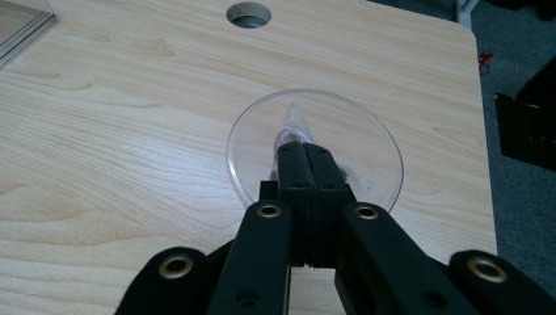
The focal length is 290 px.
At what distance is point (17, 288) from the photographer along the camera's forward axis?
16.4 centimetres

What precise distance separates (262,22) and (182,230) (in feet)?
0.818

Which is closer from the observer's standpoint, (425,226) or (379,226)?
(379,226)

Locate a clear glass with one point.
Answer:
(293, 124)

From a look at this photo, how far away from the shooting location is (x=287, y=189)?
0.277 feet

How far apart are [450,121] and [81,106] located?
0.321 metres

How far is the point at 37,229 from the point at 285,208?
0.190 meters

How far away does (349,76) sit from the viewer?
0.910 ft

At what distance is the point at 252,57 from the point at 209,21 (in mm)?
72

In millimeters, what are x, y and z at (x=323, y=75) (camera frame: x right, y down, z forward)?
(45, -80, 275)

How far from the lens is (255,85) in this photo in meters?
0.261

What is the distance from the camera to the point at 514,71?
1.363 metres

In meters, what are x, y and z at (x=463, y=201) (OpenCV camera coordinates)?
(0.143, 0.033, 0.217)

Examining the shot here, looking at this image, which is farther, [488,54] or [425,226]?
[488,54]

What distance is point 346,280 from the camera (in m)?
0.075

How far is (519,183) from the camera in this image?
3.355ft

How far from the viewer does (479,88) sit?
0.285 meters

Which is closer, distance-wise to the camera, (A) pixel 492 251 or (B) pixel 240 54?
(A) pixel 492 251
